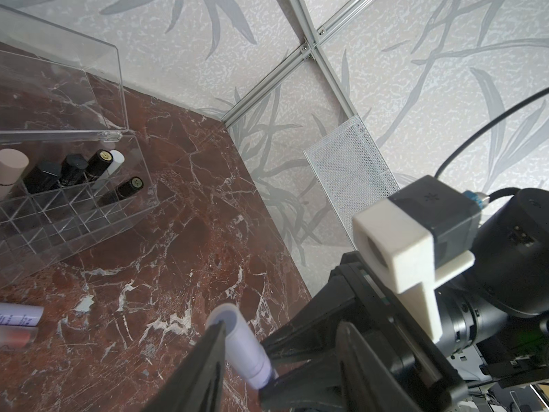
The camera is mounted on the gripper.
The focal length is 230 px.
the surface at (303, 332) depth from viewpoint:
15.4cm
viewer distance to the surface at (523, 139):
58.2cm
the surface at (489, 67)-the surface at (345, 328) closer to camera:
the surface at (345, 328)
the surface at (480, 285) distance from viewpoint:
15.4cm
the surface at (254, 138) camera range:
86.9cm
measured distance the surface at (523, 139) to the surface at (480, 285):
69.7cm
